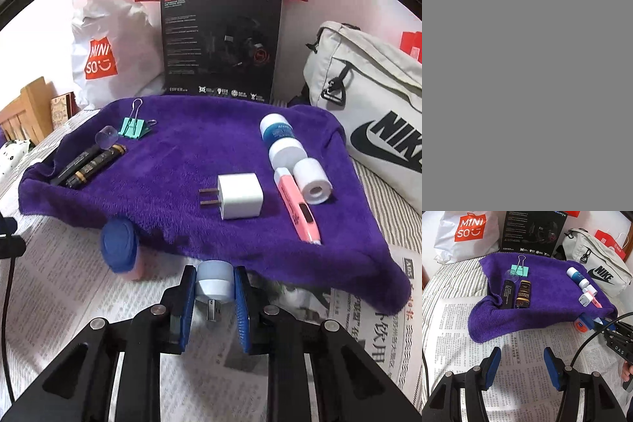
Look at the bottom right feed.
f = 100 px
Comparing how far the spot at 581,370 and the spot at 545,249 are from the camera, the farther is the spot at 545,249.
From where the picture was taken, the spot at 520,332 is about 15.3 cm away.
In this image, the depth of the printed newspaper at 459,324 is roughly 13.3 cm.
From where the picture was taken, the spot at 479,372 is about 6.4 cm away.
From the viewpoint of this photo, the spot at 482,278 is 20.9 cm away.
